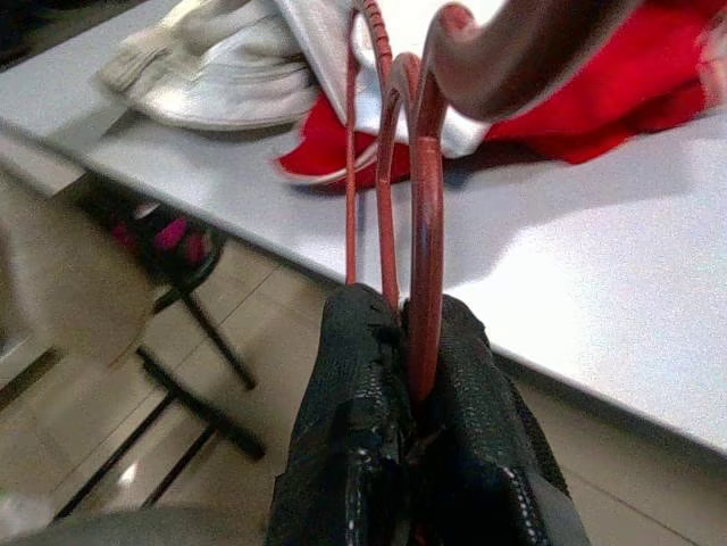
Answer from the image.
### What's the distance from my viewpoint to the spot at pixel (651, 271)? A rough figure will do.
~18 cm

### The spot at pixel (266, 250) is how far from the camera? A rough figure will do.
~24 cm

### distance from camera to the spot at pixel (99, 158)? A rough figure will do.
~34 cm

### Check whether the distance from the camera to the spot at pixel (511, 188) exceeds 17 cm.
Yep

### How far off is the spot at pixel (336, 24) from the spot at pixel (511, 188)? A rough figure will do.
~13 cm

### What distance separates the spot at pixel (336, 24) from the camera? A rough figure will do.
~25 cm

